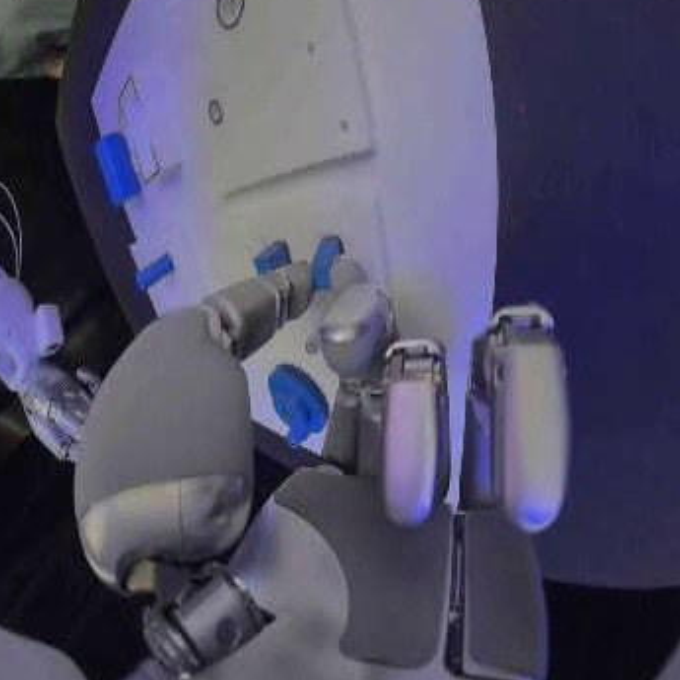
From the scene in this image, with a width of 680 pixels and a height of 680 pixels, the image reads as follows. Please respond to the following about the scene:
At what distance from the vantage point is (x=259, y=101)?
0.11m

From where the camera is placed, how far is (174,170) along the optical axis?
0.565ft

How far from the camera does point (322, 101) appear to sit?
100 mm

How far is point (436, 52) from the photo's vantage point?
76mm

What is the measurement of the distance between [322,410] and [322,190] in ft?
0.48

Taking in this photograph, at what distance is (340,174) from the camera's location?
0.398 ft

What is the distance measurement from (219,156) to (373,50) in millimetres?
105

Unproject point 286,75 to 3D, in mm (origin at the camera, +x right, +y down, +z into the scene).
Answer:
(-23, -99, 99)

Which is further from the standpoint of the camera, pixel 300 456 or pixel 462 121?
pixel 300 456

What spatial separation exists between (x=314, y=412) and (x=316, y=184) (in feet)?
0.50

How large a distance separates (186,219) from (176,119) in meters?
0.07

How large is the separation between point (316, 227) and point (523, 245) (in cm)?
10.2

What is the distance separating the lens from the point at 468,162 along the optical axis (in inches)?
3.73

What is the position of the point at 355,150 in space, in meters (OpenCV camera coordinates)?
(0.008, -0.066, 0.106)

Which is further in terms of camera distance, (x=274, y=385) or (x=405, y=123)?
(x=274, y=385)

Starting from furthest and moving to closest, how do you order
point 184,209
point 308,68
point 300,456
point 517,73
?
point 300,456, point 184,209, point 308,68, point 517,73

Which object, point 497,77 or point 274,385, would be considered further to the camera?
point 274,385

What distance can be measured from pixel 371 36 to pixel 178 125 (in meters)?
0.14

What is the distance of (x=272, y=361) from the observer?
0.24 meters

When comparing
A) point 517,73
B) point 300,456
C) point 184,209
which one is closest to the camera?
point 517,73

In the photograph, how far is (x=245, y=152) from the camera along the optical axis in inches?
5.12

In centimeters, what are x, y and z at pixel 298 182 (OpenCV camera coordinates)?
(-2.1, -6.8, 13.2)

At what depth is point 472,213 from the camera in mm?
105
